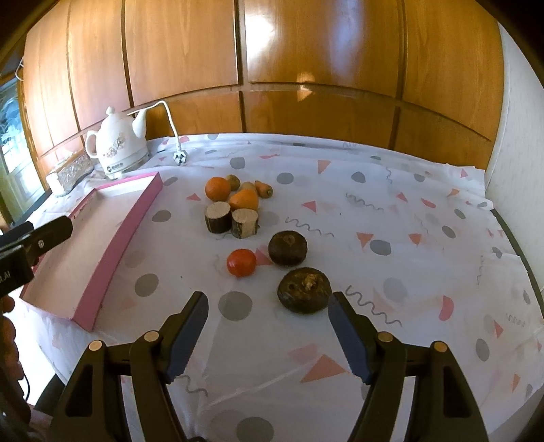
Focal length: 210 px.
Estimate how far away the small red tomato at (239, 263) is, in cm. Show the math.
True size ≈ 3.0 cm
Opposite edges: (226, 263), (256, 263)
Size in the image = 256 - 226 = 30 px
Distance = focal length * true size / size in the image = 210 * 3.0 / 30 = 21.0 cm
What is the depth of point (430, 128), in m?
0.360
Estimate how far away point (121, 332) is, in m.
0.153
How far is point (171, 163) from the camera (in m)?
0.446
